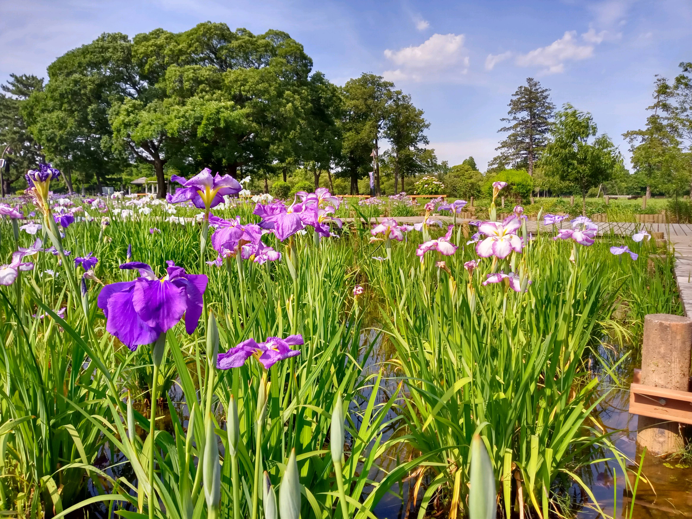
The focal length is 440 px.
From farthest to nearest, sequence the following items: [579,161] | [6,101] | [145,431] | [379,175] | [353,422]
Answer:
1. [6,101]
2. [379,175]
3. [579,161]
4. [353,422]
5. [145,431]

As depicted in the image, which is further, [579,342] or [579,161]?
[579,161]

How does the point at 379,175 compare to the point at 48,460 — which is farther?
the point at 379,175

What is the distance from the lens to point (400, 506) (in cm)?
180

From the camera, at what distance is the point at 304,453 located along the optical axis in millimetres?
1315

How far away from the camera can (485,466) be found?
1.38ft

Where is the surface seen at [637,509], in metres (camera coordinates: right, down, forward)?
(1.17, 1.00, 1.75)

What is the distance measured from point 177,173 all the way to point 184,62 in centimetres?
587

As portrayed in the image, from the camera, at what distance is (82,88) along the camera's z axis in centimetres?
2373

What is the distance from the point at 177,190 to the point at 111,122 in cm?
2512

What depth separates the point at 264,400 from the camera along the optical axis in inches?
34.3

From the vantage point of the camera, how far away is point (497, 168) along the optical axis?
5309 cm

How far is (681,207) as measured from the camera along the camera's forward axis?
13.6m

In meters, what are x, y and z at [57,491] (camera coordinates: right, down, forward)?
(-0.97, 0.78, 1.48)

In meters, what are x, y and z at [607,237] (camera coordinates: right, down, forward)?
(3.34, -0.28, 5.59)

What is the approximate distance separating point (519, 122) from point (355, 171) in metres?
26.5

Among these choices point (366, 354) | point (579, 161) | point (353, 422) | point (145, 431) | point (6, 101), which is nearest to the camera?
point (145, 431)

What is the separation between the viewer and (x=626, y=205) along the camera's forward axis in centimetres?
2059

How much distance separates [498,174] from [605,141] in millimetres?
8598

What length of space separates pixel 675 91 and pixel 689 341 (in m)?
20.0

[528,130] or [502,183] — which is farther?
[528,130]

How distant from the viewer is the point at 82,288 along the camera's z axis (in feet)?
5.34

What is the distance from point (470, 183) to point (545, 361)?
2935 cm
